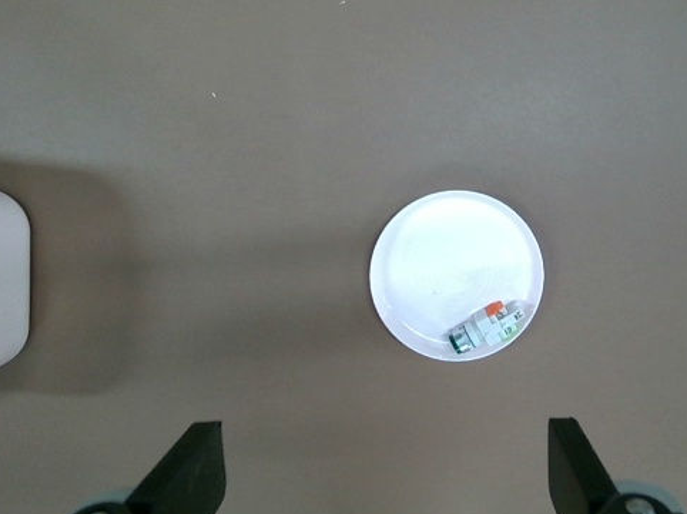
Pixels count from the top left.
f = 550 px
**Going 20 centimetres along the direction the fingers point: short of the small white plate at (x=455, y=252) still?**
yes

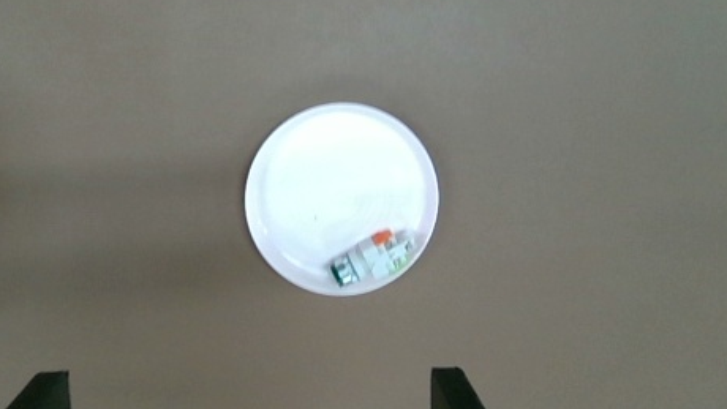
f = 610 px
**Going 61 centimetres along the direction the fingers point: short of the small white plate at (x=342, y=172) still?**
no

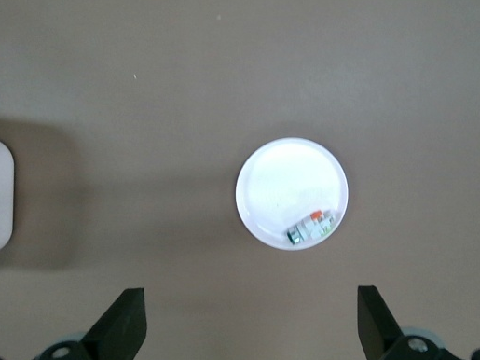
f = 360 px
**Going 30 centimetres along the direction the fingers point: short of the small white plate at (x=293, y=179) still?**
yes

